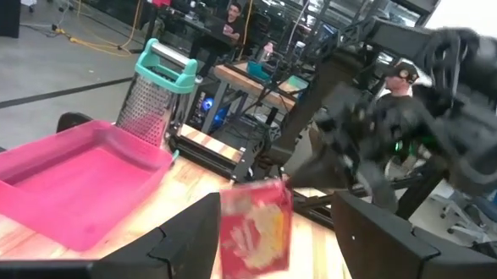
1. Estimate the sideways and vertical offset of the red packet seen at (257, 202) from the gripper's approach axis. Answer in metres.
0.007 metres to the left / 0.117 metres down
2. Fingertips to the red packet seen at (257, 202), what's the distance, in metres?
0.237 metres
